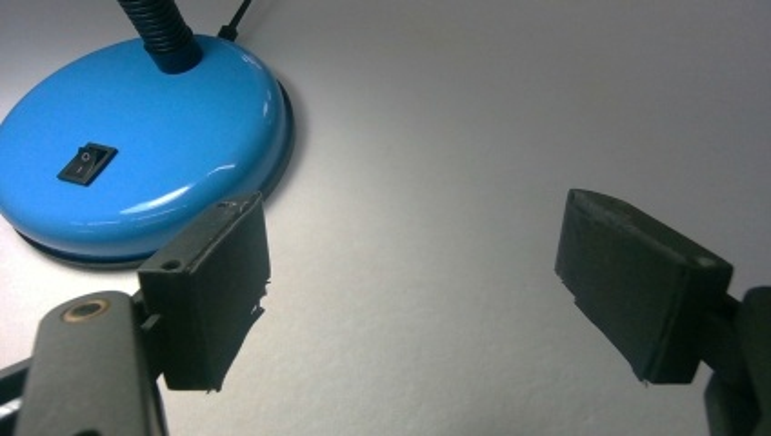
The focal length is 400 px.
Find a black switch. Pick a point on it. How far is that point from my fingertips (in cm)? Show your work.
Where the fingertips would meet: at (416, 240), depth ≈ 11.2 cm
Black switch: at (88, 164), depth ≈ 17.0 cm
Ahead = object depth - fingertip depth = 17.0 - 11.2 = 5.8 cm
Right of the fingertips ≈ -13.7 cm
Down from the fingertips ≈ -3.0 cm
Distance = √(ahead² + right² + down²) = √(5.8² + (-13.7)² + (-3.0)²) = 15.2 cm
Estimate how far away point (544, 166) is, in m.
0.195
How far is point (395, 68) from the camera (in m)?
0.238
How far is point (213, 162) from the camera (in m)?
0.172
